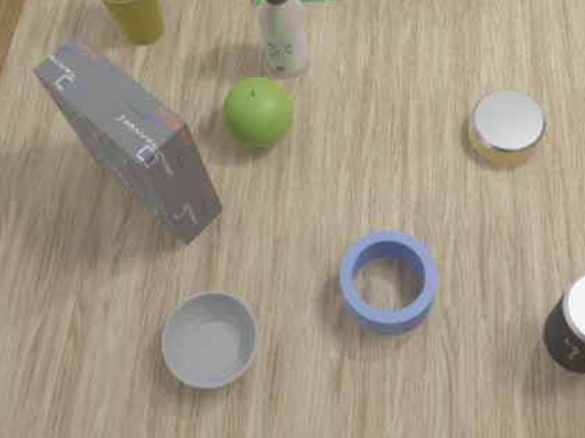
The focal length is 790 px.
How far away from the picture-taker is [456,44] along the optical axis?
38.78 inches

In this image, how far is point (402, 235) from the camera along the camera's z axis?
841 millimetres

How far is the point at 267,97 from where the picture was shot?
2.927 feet

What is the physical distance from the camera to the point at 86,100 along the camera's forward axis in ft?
2.482

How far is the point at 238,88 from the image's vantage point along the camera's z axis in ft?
2.968

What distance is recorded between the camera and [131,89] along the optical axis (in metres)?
0.757
